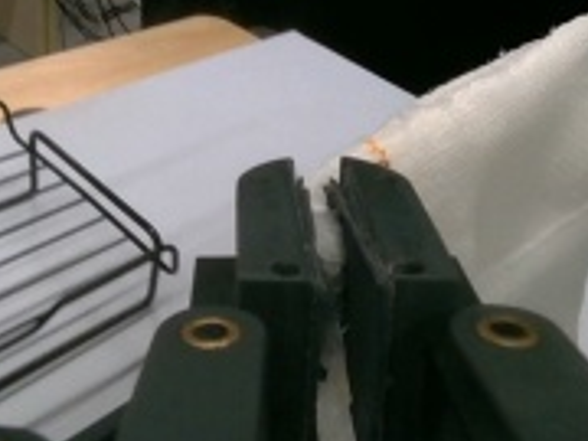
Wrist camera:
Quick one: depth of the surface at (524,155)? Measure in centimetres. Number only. 15.3
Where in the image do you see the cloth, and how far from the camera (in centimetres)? (507,164), 14.9 cm
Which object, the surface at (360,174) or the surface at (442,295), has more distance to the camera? surface at (360,174)
